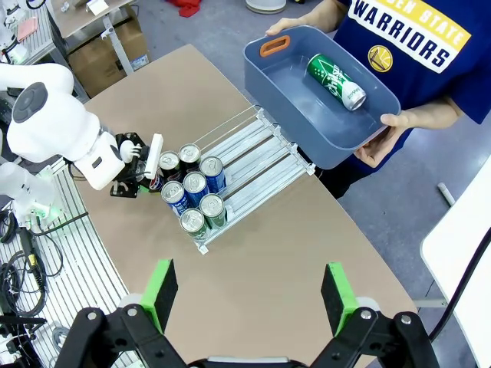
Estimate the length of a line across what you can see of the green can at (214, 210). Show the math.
Actual size ≈ 4.5 cm
Edges: (205, 216), (223, 205)
Size in pixels = √((223 − 205)² + (216 − 205)²) = 21 px
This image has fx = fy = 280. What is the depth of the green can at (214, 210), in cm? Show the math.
Depth = focal length × actual size ÷ size in pixels = 280 × 4.5 ÷ 21 = 60.0 cm
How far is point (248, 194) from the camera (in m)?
0.731
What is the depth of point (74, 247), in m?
0.807
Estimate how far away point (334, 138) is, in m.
0.556
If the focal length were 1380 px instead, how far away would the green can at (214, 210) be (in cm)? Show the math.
Depth = focal length × actual size ÷ size in pixels = 1380 × 4.5 ÷ 21 = 295.7 cm
